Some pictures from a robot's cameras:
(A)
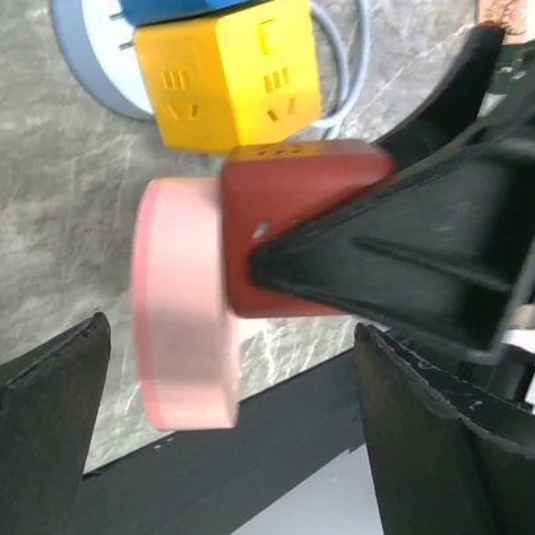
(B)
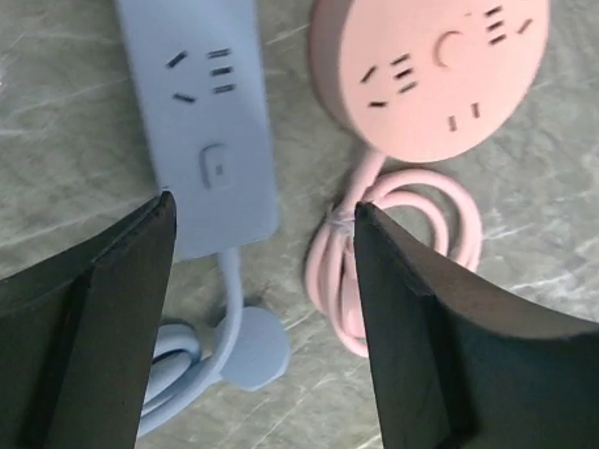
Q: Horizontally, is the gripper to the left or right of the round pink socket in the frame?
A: Left.
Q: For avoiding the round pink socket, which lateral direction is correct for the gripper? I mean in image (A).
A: Right.
